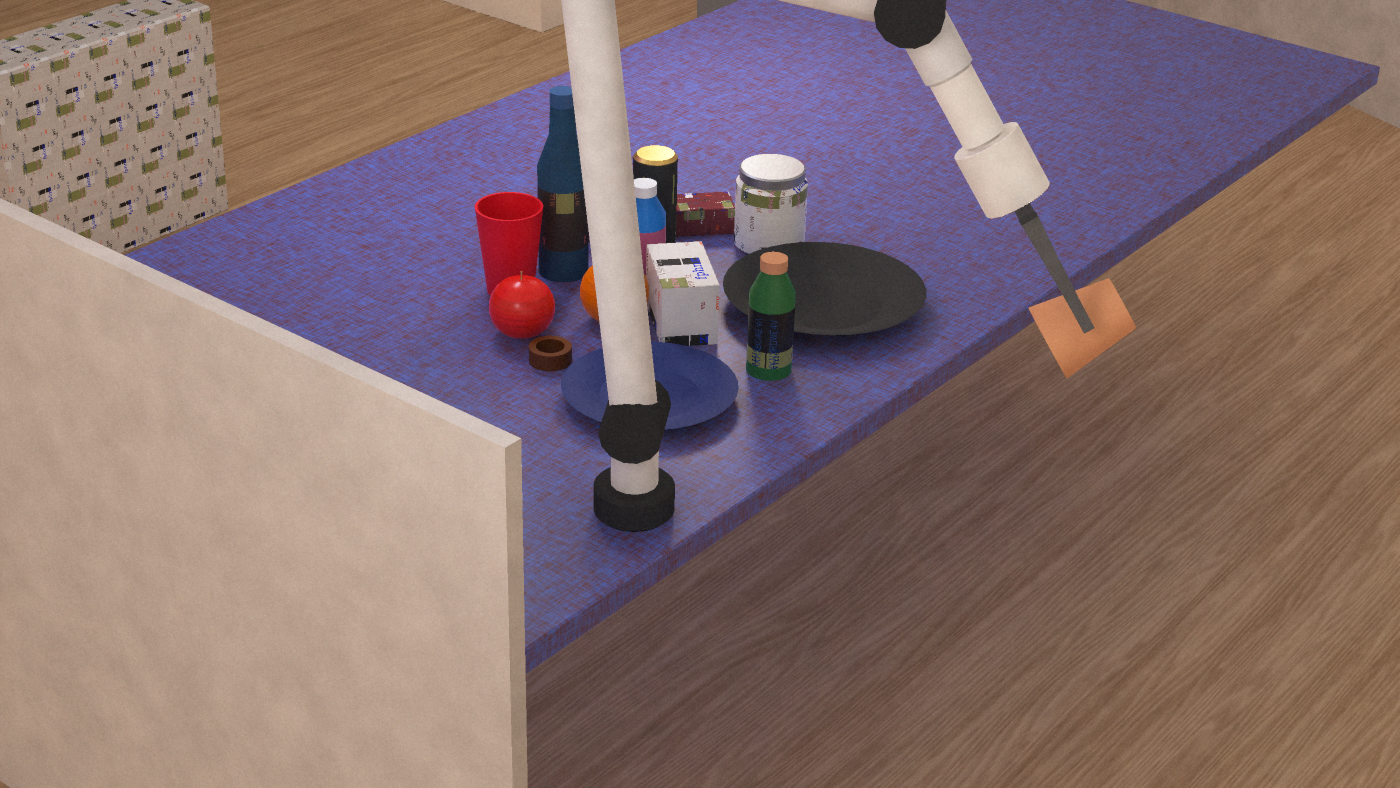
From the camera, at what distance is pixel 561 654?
289.1cm

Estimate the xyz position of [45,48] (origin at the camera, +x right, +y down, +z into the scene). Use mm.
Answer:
(-1129, -596, 3658)

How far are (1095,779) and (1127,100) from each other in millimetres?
991

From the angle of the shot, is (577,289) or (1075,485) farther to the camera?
(1075,485)

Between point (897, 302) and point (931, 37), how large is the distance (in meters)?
0.680

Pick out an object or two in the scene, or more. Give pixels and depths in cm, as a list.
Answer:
- cup [1070,331]: 190.0 cm
- bottle [562,195]: 246.1 cm

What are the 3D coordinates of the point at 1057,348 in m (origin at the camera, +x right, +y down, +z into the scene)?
(0.321, -0.041, 1.901)

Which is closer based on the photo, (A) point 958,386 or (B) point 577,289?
(B) point 577,289

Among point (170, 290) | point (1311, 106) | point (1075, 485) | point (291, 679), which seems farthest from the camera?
point (1075, 485)

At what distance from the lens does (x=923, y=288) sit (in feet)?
8.126

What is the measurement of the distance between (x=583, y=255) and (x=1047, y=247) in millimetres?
797

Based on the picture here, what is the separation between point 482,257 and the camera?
246.6cm

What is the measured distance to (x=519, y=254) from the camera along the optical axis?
2440 mm

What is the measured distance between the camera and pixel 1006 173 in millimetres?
1858

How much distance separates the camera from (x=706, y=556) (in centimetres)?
310.3

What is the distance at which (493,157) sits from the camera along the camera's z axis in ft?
9.275

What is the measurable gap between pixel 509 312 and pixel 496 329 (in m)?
0.065

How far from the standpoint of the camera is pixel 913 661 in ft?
9.508
